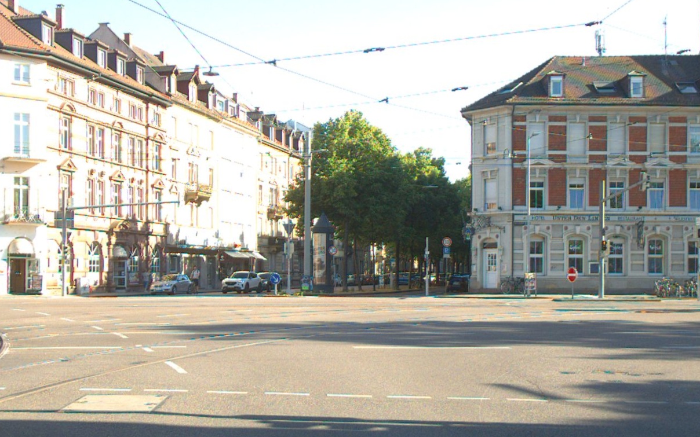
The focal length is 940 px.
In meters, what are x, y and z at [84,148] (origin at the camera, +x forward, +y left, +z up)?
(63.29, 18.07, 4.55)

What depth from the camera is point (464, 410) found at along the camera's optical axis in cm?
977

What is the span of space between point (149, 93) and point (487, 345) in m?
59.3

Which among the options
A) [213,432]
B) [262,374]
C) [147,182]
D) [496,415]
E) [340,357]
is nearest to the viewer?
[213,432]

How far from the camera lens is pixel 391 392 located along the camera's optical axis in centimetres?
1097

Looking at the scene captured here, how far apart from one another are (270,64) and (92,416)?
39.5 feet

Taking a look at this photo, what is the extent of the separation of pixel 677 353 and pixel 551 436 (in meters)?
8.89

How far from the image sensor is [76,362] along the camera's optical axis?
13525mm

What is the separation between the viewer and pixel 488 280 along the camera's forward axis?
5970 centimetres

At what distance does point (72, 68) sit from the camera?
6155cm

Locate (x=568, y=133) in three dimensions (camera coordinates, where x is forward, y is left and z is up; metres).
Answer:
(58.75, -13.50, 5.02)

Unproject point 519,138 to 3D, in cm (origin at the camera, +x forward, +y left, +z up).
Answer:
(5864, -1047, 474)

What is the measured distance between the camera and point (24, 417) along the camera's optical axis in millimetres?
8555

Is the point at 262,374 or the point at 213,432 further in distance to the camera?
the point at 262,374

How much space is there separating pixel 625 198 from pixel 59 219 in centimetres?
3526

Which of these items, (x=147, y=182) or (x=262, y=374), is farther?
(x=147, y=182)

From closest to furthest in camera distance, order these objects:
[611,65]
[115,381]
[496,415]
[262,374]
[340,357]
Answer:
[496,415] → [115,381] → [262,374] → [340,357] → [611,65]

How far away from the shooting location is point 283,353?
50.2 feet

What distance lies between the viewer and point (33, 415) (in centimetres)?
863

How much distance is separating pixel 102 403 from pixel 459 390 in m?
4.29

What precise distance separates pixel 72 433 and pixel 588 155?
5411 cm

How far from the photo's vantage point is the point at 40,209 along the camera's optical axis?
190ft

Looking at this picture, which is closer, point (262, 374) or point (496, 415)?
point (496, 415)
